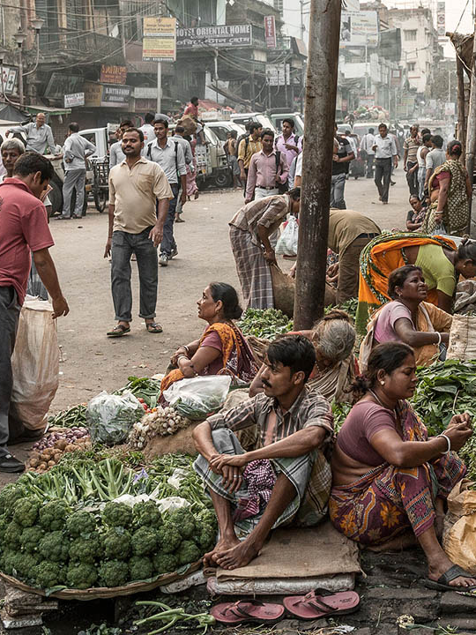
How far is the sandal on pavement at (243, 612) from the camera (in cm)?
415.6
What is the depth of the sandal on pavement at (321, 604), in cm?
416.4
